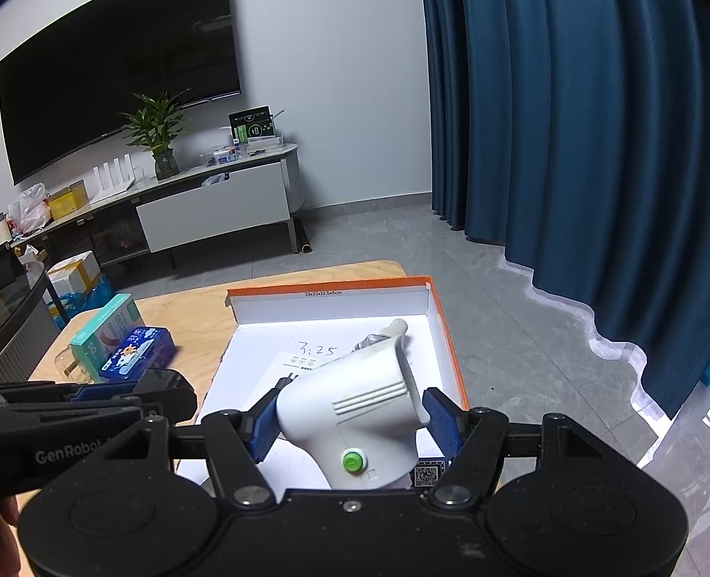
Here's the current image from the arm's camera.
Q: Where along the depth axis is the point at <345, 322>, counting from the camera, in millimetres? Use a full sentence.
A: Seen from the camera, the point at <345, 322> lies at a depth of 377 mm.
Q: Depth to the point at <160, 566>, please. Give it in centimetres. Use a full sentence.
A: From the viewpoint of this photo, the point at <160, 566> is 3.1 cm away.
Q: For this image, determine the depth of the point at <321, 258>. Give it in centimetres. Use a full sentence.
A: The point at <321, 258> lies at roughly 141.8 cm from the camera.
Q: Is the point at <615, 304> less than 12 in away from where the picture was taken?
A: no
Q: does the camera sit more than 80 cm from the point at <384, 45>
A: yes
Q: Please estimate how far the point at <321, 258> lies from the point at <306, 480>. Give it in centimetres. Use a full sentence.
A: From the point at <321, 258> to the point at <306, 480> it is 123.2 cm.
